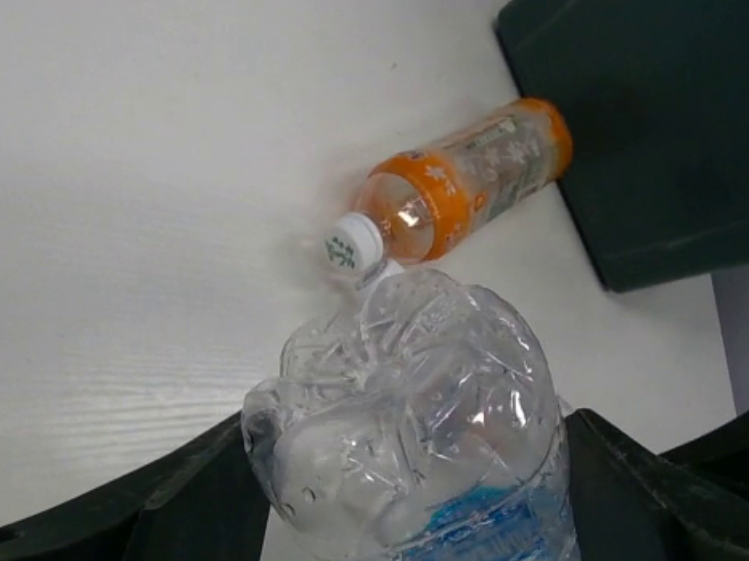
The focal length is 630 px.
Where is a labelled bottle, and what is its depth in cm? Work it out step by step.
Location: (431, 195)
Endpoints: (424, 146), (468, 234)
Size in pixels = sqrt((468 - 424)**2 + (234 - 146)**2) = 98 px
Real size ~ 5.5 cm
Distance from the camera = focal length * real size / size in pixels = 630 * 5.5 / 98 = 35.4 cm
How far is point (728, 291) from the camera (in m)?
0.76
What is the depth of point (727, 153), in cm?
42.9
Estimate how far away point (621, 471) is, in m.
0.11
